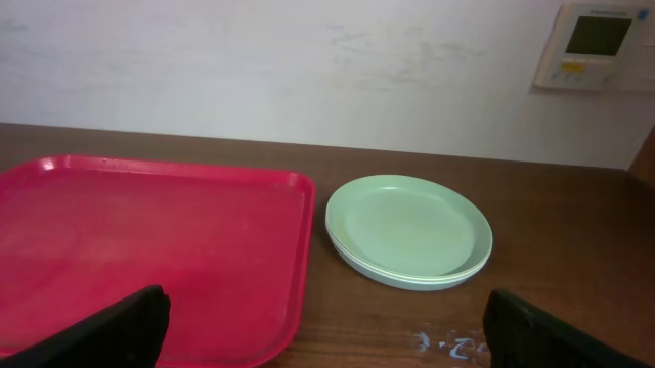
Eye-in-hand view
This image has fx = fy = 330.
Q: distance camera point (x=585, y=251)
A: ~15.4 inches
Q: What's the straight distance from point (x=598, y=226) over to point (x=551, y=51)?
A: ~10.8 inches
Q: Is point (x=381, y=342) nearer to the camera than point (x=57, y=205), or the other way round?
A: point (x=381, y=342)
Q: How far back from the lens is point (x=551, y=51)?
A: ~20.2 inches
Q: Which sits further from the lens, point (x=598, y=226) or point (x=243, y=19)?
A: point (x=243, y=19)
